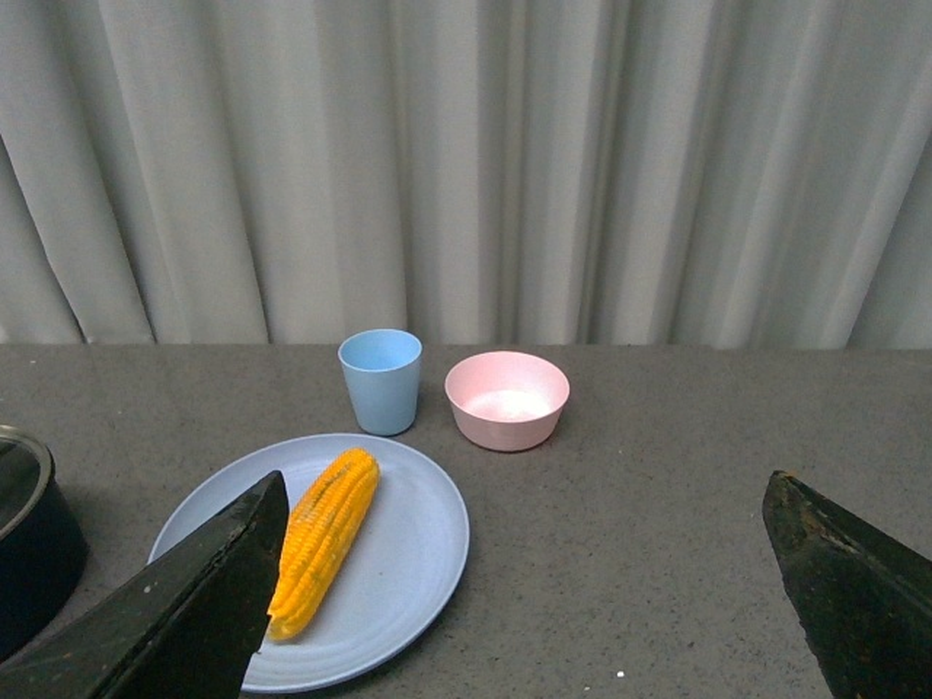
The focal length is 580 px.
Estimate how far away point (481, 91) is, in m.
0.580
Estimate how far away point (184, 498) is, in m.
0.491
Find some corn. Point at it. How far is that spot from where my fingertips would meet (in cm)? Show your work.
Where the fingertips would meet: pixel (512, 486), depth ≈ 10.0 cm
Corn: pixel (324, 540), depth ≈ 39.1 cm
Forward = object depth − fingertip depth = 39.1 − 10.0 = 29.1 cm
Right of the fingertips ≈ -10.5 cm
Down from the fingertips ≈ 10.2 cm
Distance = √(forward² + right² + down²) = √(29.1² + (-10.5)² + 10.2²) = 32.6 cm
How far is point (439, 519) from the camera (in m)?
0.451
